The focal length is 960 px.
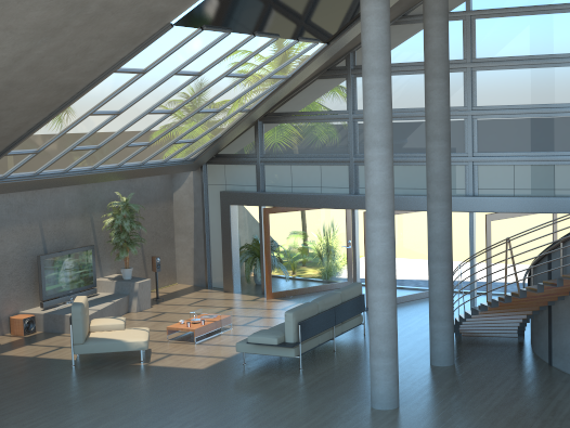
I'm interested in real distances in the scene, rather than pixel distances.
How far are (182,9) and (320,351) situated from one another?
239 inches

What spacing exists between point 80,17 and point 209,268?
431 inches

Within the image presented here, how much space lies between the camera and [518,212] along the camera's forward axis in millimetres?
17634

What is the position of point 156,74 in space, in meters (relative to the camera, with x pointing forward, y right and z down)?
(15.16, -2.01, -2.19)

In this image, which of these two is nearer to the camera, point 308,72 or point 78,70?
point 78,70

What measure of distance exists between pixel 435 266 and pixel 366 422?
128 inches

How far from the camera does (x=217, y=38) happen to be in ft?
49.0

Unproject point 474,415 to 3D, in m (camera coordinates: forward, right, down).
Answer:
(12.27, 2.43, 2.59)

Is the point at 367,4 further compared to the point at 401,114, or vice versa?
the point at 401,114

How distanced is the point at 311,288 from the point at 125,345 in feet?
21.3

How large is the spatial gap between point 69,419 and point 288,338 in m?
3.59

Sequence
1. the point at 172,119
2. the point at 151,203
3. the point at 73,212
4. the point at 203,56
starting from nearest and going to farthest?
1. the point at 203,56
2. the point at 172,119
3. the point at 73,212
4. the point at 151,203

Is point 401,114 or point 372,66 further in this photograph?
point 401,114

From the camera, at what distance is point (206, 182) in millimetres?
22149

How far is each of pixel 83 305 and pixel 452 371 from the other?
19.5 ft

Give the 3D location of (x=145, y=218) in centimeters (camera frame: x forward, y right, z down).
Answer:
(2193, -315, 10)

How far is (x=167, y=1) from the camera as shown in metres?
12.9

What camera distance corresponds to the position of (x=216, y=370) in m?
15.0

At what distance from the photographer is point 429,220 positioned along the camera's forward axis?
14.6 meters

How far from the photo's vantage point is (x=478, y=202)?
18.0 metres

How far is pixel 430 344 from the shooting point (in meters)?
14.8

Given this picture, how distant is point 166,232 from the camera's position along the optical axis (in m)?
22.6

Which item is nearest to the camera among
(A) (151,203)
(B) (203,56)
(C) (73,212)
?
(B) (203,56)
